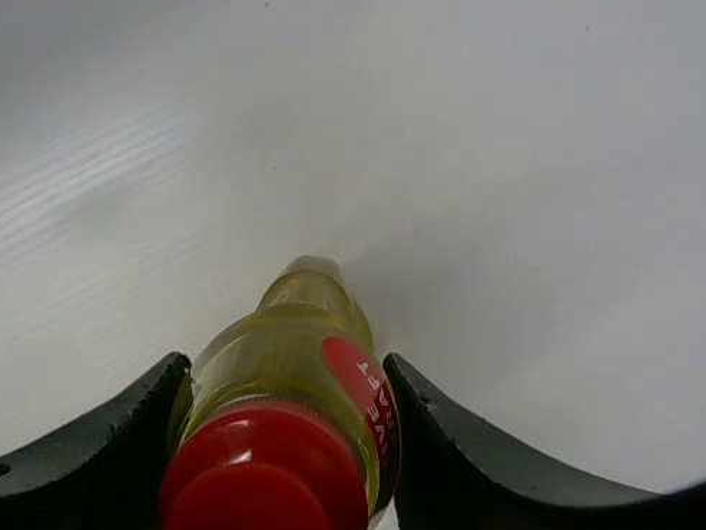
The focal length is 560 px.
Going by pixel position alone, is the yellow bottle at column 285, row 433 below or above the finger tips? below
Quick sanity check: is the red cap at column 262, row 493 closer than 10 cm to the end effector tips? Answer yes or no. yes
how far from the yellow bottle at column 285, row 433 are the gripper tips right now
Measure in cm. 6.4
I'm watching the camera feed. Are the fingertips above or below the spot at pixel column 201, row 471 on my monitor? above
